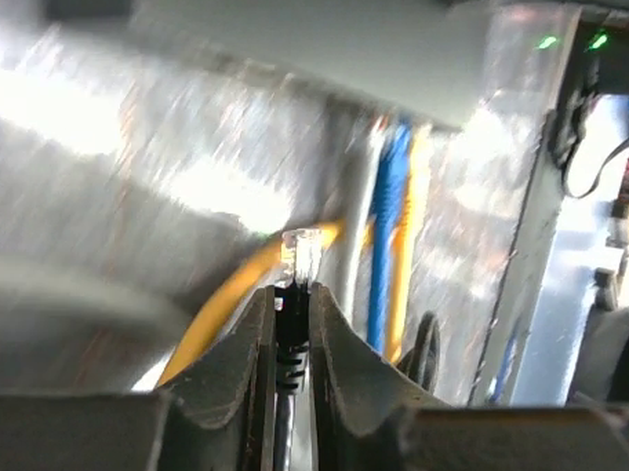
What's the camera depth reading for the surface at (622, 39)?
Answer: 16.7 inches
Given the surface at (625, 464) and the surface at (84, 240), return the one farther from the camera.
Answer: the surface at (84, 240)
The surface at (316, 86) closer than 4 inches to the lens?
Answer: no
